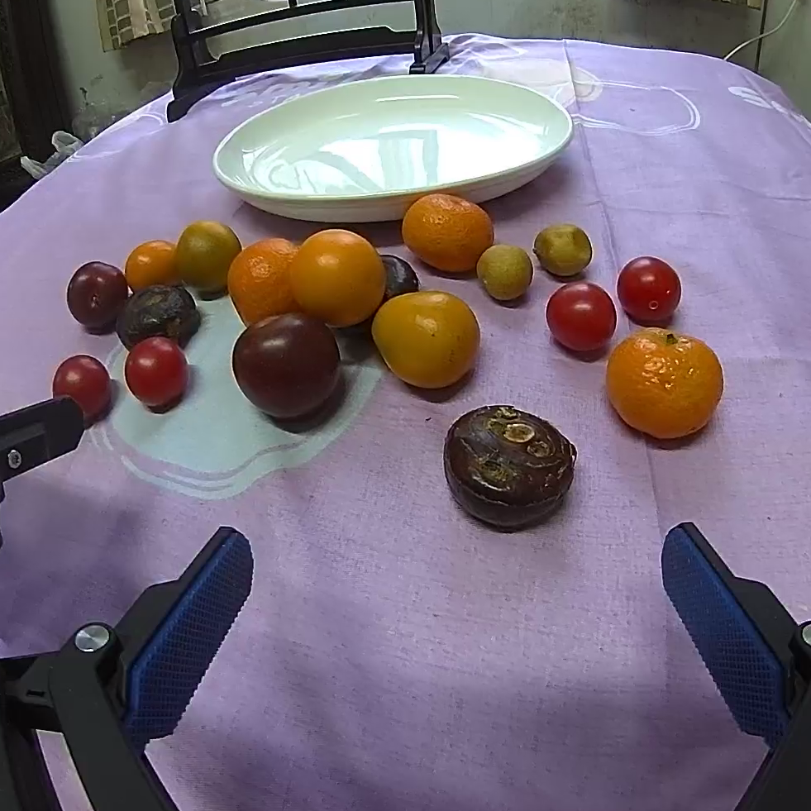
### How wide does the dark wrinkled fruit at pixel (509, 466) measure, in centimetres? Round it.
4 centimetres

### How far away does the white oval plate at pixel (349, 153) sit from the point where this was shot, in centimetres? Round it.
35 centimetres

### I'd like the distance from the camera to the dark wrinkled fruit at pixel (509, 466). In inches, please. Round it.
6 inches

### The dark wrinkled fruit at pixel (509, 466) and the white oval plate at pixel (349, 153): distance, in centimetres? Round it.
30 centimetres

